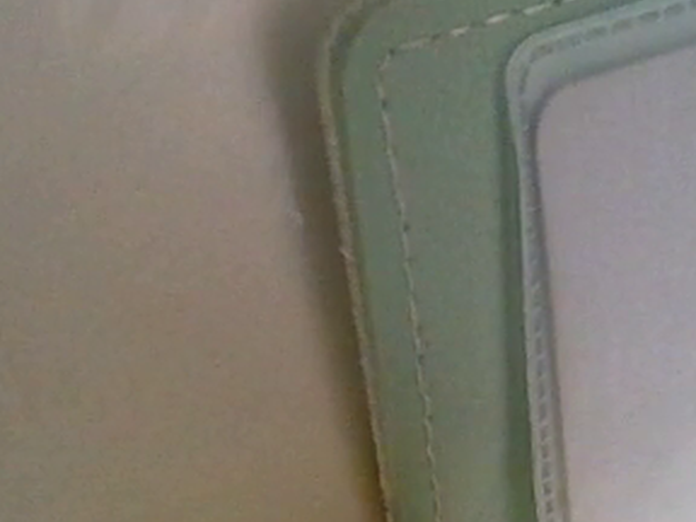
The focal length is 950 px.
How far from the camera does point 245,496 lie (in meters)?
0.067

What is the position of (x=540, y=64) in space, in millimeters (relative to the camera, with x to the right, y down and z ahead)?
(12, -13, 61)

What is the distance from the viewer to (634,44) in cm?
6.3

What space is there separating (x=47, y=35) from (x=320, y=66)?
0.015 meters

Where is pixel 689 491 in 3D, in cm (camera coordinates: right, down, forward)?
(3.2, 2.1, 8.6)

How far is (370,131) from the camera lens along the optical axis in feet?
0.193

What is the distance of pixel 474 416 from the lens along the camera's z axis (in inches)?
2.84

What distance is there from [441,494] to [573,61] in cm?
3.5

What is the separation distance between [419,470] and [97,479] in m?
0.024

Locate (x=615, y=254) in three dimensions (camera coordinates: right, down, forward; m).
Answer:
(0.020, 0.000, 0.070)

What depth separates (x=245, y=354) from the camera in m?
0.062

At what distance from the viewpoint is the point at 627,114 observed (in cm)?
6.5

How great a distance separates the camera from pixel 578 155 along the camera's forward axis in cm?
6.5

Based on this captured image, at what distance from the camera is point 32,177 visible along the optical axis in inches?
2.08

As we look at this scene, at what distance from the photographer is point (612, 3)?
0.061 m

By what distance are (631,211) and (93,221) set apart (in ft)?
0.125

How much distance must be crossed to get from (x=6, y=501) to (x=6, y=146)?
0.94 inches

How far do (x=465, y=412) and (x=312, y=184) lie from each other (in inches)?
0.92
